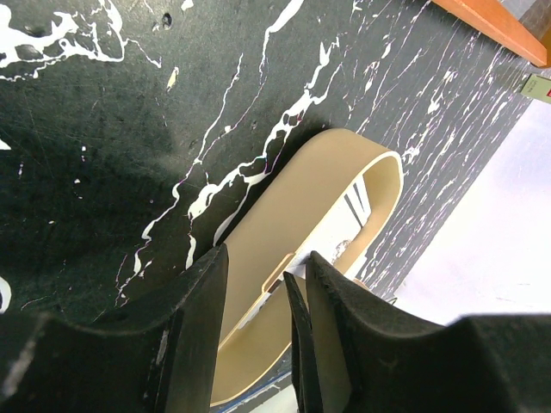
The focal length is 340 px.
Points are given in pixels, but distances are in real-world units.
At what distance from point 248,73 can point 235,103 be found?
14 mm

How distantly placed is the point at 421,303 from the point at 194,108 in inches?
33.46

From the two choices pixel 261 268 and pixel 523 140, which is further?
pixel 523 140

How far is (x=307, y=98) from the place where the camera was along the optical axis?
17.9cm

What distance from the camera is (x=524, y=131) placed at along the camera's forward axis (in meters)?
0.729

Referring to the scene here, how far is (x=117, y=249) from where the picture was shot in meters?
0.145

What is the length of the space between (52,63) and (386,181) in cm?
19.9

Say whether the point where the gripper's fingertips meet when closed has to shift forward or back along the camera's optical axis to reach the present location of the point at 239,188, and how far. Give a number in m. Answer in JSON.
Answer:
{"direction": "forward", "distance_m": 0.031}

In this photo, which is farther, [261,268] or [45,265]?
[261,268]

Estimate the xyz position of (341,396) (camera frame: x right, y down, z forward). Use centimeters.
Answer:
(1.6, 4.2, 7.5)

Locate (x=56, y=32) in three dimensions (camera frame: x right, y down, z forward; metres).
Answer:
(-0.057, -0.047, 0.089)

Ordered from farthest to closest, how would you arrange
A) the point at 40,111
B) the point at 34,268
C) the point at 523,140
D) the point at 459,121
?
the point at 523,140 → the point at 459,121 → the point at 34,268 → the point at 40,111

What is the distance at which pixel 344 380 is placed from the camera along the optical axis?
0.070 m

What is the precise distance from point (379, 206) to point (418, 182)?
0.208 metres

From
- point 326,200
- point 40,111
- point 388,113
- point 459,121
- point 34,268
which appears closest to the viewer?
point 40,111

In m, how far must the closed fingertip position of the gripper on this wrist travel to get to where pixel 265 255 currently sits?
0.024

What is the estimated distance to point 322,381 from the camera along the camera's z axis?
0.098 m

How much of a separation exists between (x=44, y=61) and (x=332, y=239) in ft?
0.594

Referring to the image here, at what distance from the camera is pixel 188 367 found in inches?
3.15

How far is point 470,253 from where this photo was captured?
0.771 m

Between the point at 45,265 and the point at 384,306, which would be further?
the point at 45,265

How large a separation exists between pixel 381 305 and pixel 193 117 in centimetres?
9.9

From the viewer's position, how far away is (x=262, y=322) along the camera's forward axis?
0.852 ft

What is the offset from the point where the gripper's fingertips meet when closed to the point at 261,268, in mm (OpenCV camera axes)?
(-2, 11, 21)

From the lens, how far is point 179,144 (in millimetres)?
138

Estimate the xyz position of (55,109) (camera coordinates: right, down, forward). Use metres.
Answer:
(-0.063, -0.030, 0.099)

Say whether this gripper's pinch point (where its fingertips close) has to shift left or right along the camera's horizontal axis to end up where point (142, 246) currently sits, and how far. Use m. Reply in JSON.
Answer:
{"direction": "left", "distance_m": 0.056}
